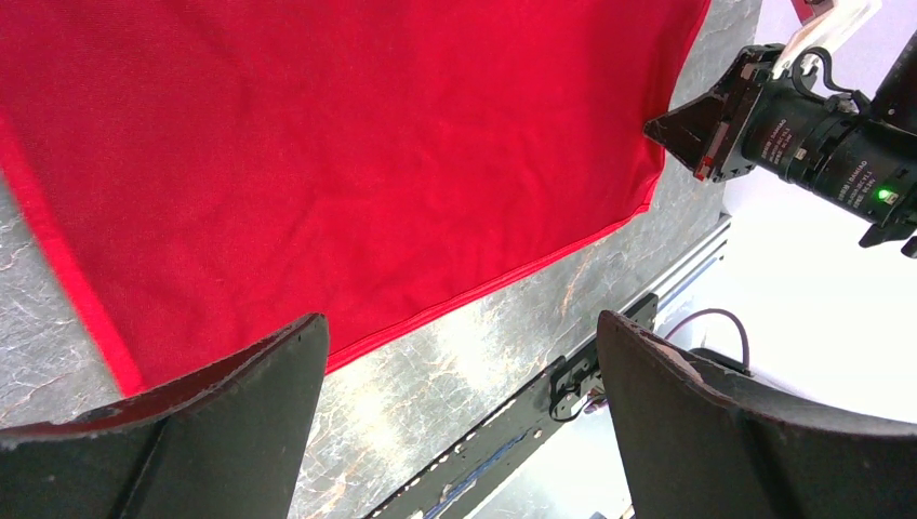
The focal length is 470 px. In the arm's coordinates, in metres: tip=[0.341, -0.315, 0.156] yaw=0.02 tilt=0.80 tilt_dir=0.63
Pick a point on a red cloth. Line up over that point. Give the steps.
Red cloth: pixel (281, 159)
Where the gripper would land: (288, 206)
Gap right in the image ≈ 0.000 m
Gap up in the image ≈ 0.025 m
Image right, in the arm's axes = (cos(yaw), sin(yaw)) = (cos(0.02), sin(0.02)) = (1.000, 0.020)
Image up, in the arm's axes = (-sin(yaw), cos(yaw)) = (-0.020, 1.000)
Move = gap right * image right + gap up * image up = 0.000 * (1.000, 0.020) + 0.025 * (-0.020, 1.000) = (-0.001, 0.025) m
New position = tip + move = (0.341, -0.315) + (-0.001, 0.025) = (0.340, -0.290) m
Distance to move = sqrt((-0.001)^2 + 0.025^2) = 0.025 m
Lined up before the move (within 0.02 m)? 0.025 >= 0.02, so no
